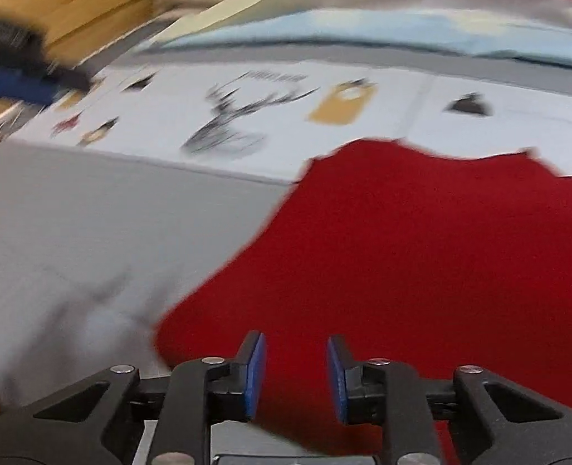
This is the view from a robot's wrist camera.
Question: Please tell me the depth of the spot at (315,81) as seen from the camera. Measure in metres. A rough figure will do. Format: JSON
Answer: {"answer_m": 0.62}

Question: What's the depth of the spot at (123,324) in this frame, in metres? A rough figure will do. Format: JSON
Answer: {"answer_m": 0.34}

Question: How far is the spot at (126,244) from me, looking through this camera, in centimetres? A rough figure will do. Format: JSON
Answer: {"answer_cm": 42}

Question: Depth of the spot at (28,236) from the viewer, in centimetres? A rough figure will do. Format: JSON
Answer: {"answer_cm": 47}

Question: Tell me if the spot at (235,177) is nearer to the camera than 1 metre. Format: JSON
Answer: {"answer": true}

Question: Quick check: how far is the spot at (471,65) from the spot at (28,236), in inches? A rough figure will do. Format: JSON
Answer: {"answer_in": 28}

